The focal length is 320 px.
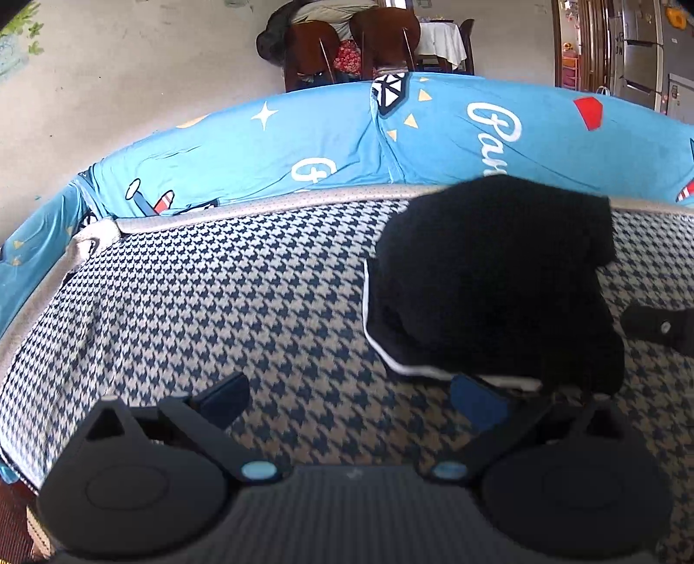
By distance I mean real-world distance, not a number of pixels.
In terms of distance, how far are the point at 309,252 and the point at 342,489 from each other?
368mm

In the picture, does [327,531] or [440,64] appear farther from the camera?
[440,64]

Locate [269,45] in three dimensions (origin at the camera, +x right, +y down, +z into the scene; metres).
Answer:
(-0.459, -1.377, 1.309)

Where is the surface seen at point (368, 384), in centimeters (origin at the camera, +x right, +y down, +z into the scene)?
(1.2, 7.2, 27.1)

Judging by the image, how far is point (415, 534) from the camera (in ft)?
0.142

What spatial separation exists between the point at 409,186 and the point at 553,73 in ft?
13.507

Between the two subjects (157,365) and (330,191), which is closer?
(157,365)

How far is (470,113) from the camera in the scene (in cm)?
40.3

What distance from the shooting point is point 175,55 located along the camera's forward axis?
92.2 centimetres

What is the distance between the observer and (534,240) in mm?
193

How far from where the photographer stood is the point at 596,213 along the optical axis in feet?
0.573

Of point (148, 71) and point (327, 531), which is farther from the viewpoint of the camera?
point (148, 71)

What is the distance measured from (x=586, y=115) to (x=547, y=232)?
0.385 m

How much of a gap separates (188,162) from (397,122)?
394mm

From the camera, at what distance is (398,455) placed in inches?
8.66

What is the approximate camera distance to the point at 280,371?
0.295 metres

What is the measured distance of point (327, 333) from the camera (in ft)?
1.042

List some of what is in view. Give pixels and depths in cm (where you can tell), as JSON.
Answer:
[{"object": "white cloth", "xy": [442, 41], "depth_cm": 140.8}, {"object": "houndstooth cover", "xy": [216, 303], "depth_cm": 37.5}, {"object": "black garment", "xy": [490, 282], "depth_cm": 19.6}, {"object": "fridge", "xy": [641, 47]}, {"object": "blue printed sheet", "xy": [433, 139], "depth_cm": 43.5}]
